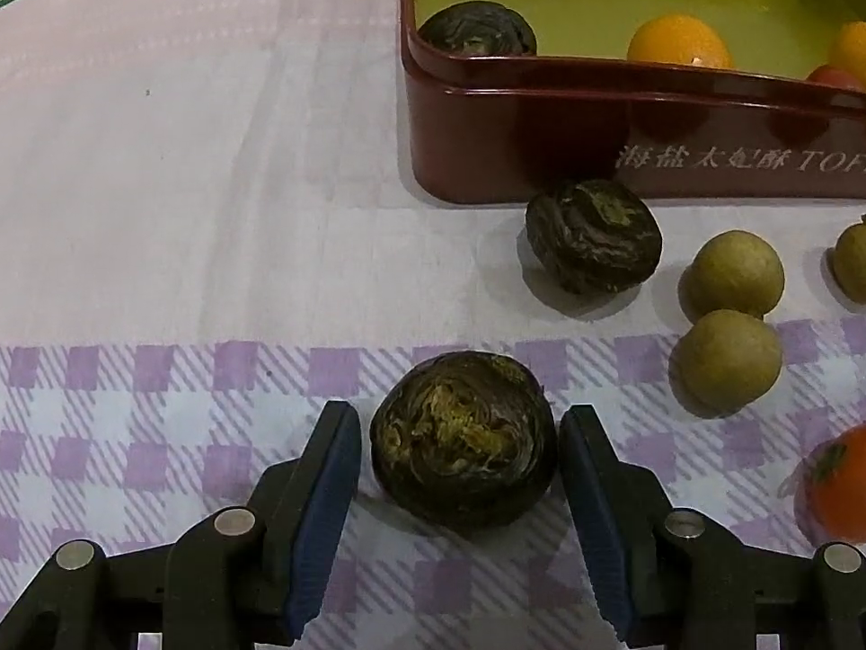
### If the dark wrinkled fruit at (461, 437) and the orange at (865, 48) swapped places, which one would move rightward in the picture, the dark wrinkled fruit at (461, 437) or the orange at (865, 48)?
The dark wrinkled fruit.

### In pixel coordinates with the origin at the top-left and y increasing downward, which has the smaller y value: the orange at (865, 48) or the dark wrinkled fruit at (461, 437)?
The orange.

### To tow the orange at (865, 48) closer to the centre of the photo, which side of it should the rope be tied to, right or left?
Left.

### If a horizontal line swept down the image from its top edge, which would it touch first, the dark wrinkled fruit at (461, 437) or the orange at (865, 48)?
The orange.

